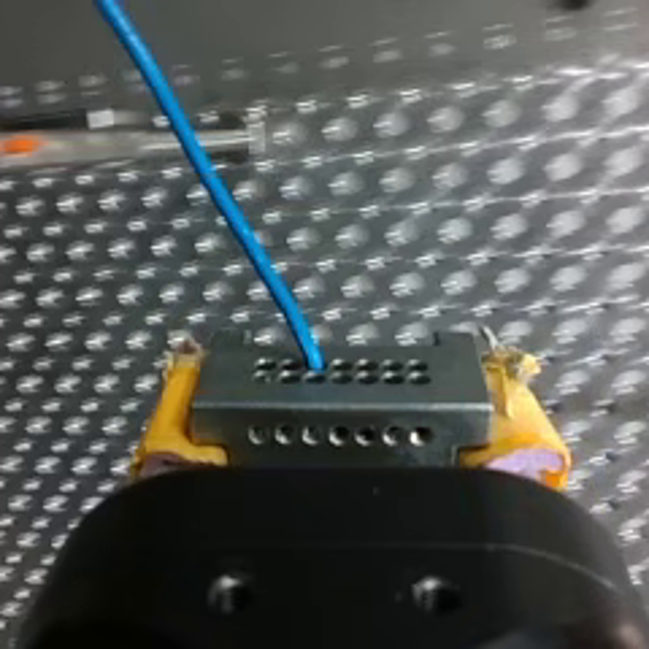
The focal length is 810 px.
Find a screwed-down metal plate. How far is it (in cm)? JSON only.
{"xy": [390, 409], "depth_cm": 11.3}
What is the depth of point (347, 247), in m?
0.316
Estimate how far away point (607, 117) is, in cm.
27.9
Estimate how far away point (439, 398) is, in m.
0.114
